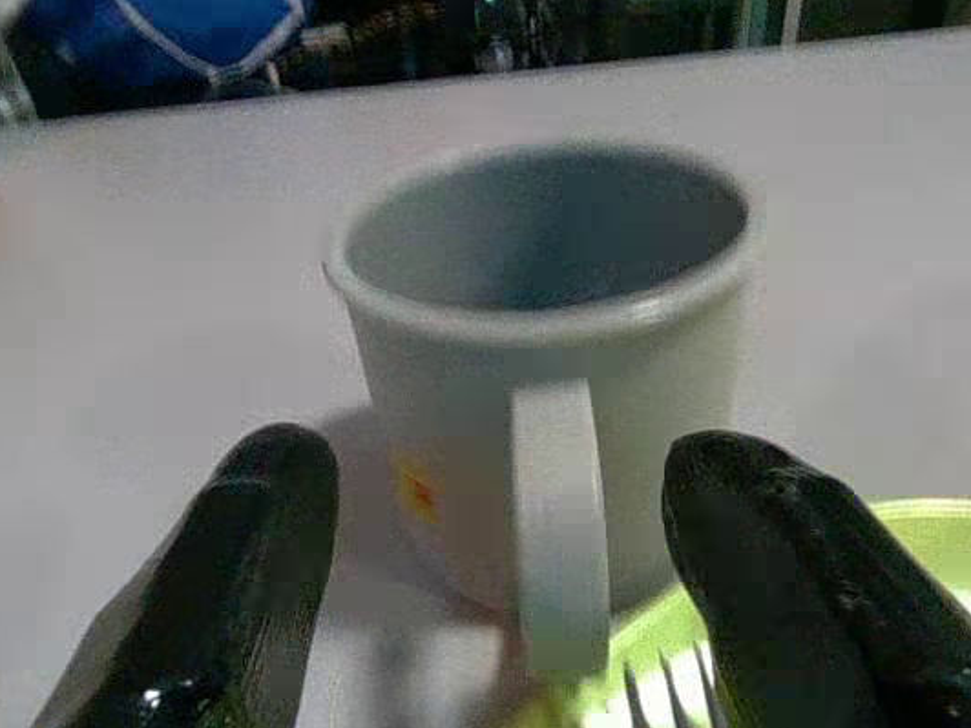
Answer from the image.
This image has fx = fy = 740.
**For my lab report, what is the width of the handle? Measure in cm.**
about 1.2 cm

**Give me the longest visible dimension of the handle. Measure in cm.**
about 4.7 cm

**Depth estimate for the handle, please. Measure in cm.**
about 10.4 cm

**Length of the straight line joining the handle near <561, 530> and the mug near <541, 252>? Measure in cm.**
about 9.8 cm

